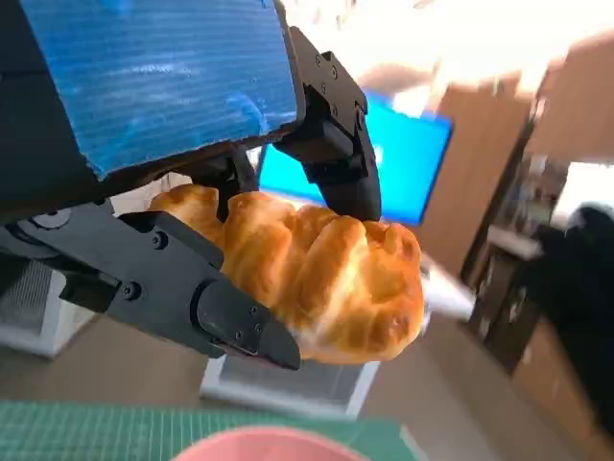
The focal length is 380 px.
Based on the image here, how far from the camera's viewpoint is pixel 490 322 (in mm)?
2912

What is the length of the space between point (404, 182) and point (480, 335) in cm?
229.2

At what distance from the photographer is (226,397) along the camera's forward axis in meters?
1.44

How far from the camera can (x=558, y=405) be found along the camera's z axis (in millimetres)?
2179

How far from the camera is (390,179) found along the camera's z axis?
1.18 meters

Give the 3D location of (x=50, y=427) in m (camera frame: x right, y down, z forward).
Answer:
(-0.228, 0.174, 0.332)

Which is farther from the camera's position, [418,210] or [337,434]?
[418,210]

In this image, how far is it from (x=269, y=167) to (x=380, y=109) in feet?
1.28

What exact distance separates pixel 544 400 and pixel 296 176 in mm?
2254

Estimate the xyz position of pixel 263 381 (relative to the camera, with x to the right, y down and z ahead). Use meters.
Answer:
(-0.164, 0.573, 1.446)

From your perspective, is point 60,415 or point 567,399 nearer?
point 60,415

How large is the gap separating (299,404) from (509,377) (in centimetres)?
188.4

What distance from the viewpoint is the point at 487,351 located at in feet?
9.30

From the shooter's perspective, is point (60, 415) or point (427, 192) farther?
point (427, 192)

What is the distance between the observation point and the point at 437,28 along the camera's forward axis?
3935mm

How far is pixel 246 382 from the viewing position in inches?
56.76

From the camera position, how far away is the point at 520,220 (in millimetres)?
2958
